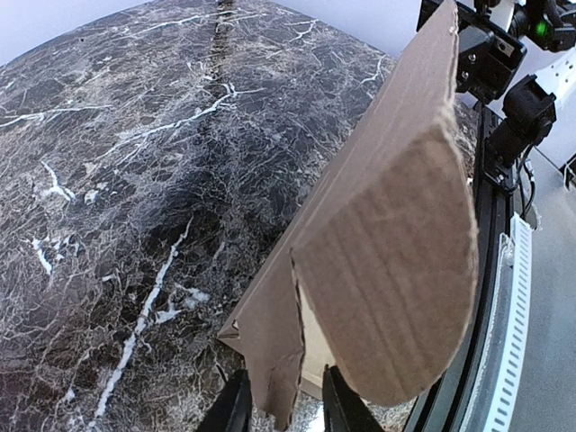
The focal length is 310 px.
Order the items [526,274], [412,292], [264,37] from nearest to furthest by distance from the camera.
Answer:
[412,292] → [526,274] → [264,37]

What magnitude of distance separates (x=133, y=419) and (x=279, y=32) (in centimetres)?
59.7

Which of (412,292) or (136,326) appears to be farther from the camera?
(136,326)

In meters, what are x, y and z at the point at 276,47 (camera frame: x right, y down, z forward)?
(-0.006, -0.285, 0.465)

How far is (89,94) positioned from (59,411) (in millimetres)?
344

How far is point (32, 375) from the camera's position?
151 millimetres

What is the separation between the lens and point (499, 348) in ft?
0.797

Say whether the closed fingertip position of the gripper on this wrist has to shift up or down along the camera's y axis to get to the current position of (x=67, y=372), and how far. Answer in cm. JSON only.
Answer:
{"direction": "down", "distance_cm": 5.5}

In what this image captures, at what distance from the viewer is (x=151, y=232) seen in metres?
0.238

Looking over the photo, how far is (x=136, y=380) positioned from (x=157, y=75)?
1.166 feet

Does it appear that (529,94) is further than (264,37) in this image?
No

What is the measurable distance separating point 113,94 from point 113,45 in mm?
148

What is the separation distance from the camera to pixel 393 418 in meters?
0.195

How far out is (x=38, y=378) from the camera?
0.152 meters

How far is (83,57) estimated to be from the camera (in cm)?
35.5

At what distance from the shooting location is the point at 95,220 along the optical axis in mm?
231

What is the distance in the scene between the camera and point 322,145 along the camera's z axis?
0.344 metres

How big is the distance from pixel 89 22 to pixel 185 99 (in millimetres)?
341

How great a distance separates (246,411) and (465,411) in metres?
0.254

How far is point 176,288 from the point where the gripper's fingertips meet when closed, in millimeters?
150

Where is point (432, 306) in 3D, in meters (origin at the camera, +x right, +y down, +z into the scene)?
(0.023, 0.013, 0.041)

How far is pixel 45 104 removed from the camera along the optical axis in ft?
0.947

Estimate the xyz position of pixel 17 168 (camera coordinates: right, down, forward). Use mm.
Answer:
(-271, -50, 235)

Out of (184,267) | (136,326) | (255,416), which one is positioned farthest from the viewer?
(184,267)

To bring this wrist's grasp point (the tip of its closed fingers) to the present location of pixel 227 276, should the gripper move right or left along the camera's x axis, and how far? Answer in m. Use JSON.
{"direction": "left", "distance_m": 0.044}

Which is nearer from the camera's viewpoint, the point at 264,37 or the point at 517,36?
the point at 517,36

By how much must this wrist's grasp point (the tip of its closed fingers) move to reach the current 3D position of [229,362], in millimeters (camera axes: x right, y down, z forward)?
(-38, 47, 106)
